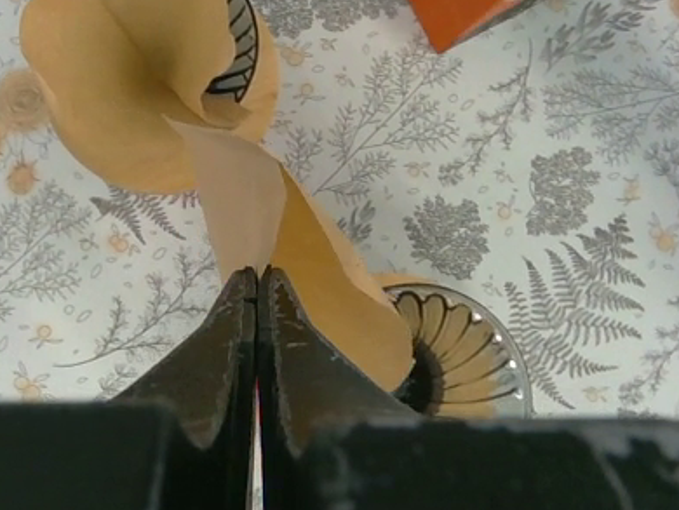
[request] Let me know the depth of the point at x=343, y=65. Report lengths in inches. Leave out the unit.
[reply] 19.3
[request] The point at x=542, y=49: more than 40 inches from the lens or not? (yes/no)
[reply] No
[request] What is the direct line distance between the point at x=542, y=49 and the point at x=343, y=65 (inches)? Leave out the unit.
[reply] 5.9
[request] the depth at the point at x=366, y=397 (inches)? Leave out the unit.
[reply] 3.4
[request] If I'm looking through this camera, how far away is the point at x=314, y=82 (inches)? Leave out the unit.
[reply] 19.2
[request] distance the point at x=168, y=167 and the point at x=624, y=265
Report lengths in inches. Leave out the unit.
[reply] 13.8
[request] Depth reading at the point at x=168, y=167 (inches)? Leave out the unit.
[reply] 12.9
